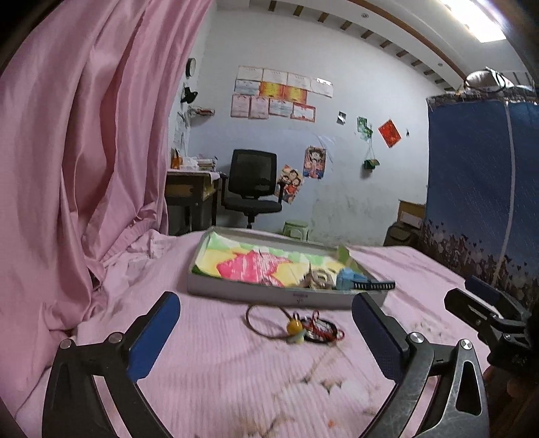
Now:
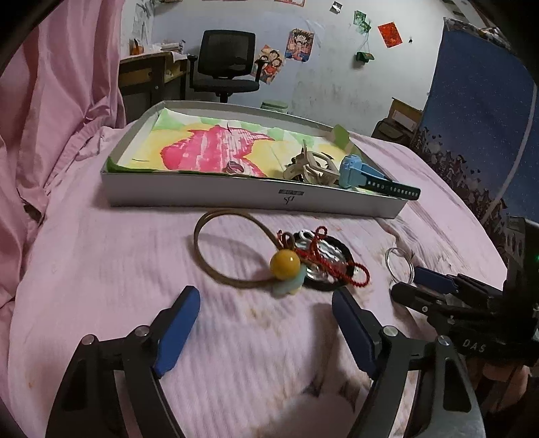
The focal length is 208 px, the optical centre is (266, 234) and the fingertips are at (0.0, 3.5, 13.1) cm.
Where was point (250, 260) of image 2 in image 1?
[276, 328]
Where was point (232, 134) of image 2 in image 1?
[263, 258]
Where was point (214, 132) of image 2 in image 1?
[251, 256]
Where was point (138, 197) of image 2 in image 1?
[210, 291]
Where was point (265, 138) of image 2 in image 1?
[286, 261]
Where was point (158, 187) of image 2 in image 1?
[223, 288]
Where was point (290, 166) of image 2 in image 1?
[302, 280]
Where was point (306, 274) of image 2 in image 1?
[305, 333]
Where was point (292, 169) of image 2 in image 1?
[304, 282]
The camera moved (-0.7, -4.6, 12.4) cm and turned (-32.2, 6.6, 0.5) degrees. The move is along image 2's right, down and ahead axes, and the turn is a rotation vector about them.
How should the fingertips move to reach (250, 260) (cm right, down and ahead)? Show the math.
Match in image 1: (276, 328)
Lens distortion: too large to triangulate
Estimated depth ≈ 13.7 cm
Right of the camera = (x − centre x) × depth ÷ focal length = (250 − 266) × 13.7 ÷ 208 = -1.1 cm
Down from the camera = (y − centre y) × depth ÷ focal length = (260 − 234) × 13.7 ÷ 208 = 1.7 cm
From the fingertips = (right, down, depth) − fingertips = (-1.1, 1.7, 13.7) − (0.0, 3.5, 13.1) = (-1.1, -1.8, 0.6) cm
Between the fingers? maybe
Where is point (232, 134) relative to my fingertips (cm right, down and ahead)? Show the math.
Match in image 1: (263, 258)
Lens distortion: small
Corrected for the turn = (263, 258) rotated by (32.2, -6.6, -0.5) degrees = (236, 134)
Parallax in x = 236 − 232 = 4 px, too small to triangulate
Estimated depth ≈ 28.8 cm
Right of the camera ≈ -5.1 cm
Down from the camera ≈ -15.2 cm
From the fingertips = (right, down, depth) − fingertips = (-5.1, -15.2, 28.8) − (0.0, 3.5, 13.1) = (-5.1, -18.7, 15.7) cm
Between the fingers? no
